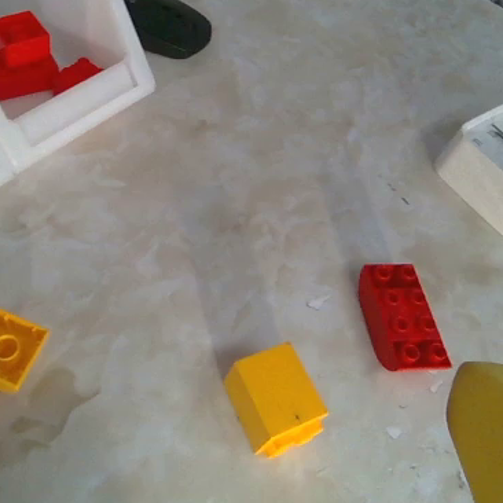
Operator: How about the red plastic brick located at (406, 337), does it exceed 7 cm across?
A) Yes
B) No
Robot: B) No
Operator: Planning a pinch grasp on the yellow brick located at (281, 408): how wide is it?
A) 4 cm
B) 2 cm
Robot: A) 4 cm
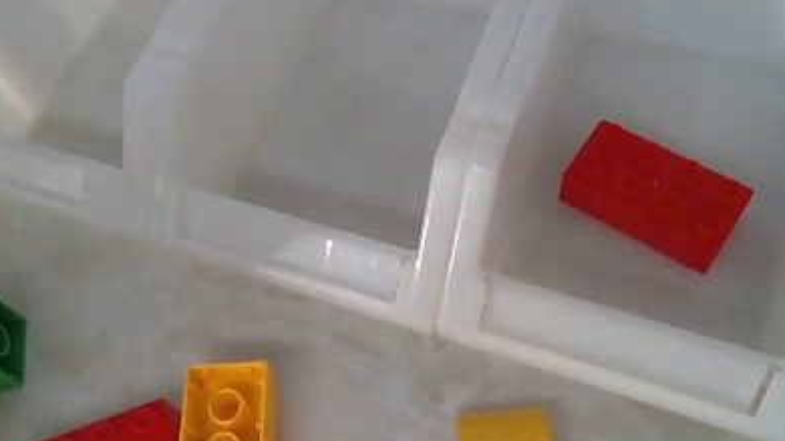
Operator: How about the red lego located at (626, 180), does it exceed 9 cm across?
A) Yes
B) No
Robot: B) No
